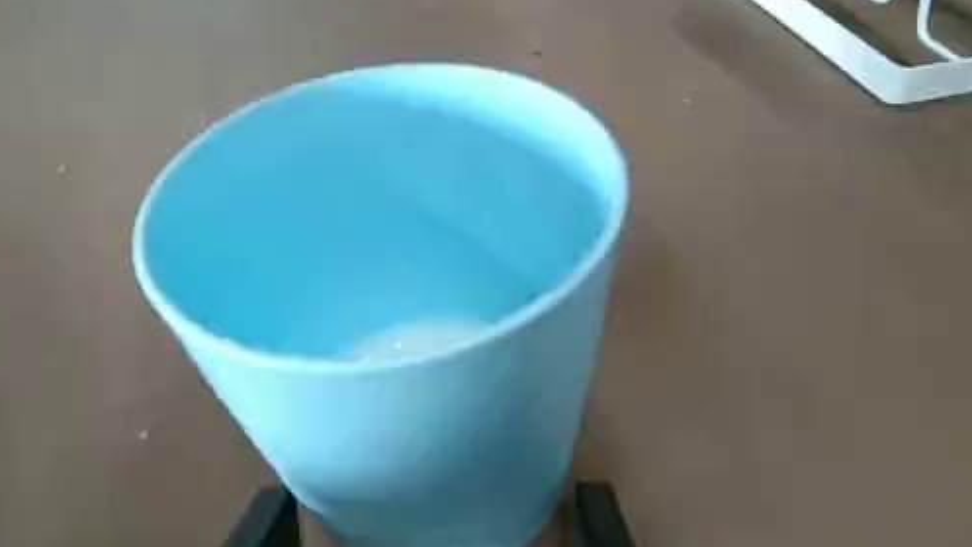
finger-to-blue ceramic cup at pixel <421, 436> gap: 6.1 centimetres.
